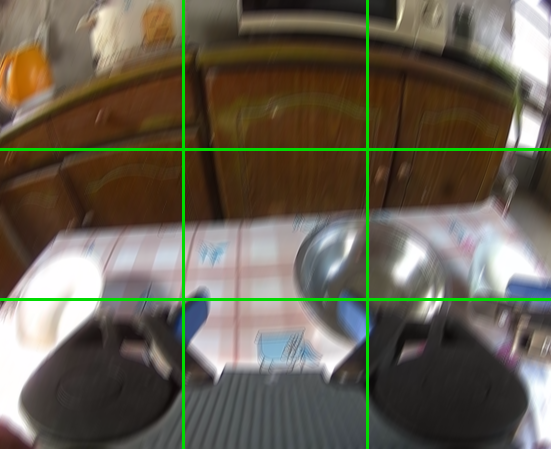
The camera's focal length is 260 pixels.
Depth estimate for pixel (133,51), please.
451 mm

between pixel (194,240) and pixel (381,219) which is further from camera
pixel (194,240)

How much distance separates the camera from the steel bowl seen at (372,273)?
288 mm

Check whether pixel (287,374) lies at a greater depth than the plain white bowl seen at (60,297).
nope

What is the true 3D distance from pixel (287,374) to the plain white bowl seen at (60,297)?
356 mm

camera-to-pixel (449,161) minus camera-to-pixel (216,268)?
197 mm

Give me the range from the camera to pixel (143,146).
477 mm

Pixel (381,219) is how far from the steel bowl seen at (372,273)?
68 mm

